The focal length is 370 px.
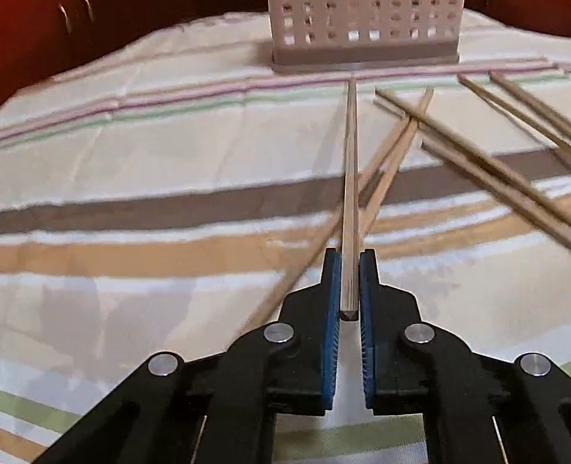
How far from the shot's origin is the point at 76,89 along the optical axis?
0.36 meters

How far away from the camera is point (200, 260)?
7.44 inches

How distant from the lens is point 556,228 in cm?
16.4

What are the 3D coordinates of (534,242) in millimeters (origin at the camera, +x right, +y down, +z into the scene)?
(129, 10, 164)

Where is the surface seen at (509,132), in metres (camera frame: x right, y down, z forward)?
(0.160, -0.069, 0.225)

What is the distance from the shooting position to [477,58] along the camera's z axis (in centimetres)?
30.7

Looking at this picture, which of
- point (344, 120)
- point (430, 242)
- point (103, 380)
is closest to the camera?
point (103, 380)

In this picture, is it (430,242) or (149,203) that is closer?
(430,242)

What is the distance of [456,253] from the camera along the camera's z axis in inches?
6.69

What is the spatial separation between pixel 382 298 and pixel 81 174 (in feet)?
0.82

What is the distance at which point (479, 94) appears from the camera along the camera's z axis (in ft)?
0.86

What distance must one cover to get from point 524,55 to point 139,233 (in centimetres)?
39.6

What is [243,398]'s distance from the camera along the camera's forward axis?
0.06 m

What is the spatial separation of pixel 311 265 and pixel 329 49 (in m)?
0.21

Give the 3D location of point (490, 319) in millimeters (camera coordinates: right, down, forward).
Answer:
(88, 43, 144)

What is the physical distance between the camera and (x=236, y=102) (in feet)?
0.94

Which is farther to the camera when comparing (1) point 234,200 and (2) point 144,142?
(2) point 144,142

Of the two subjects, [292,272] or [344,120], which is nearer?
[292,272]

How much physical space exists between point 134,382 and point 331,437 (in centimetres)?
9.0

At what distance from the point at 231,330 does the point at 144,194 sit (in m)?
0.11

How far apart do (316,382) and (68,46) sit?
0.82 m

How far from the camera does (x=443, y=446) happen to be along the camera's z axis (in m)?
0.05

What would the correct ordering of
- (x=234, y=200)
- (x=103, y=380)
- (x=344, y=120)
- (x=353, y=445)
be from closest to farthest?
(x=353, y=445), (x=103, y=380), (x=234, y=200), (x=344, y=120)
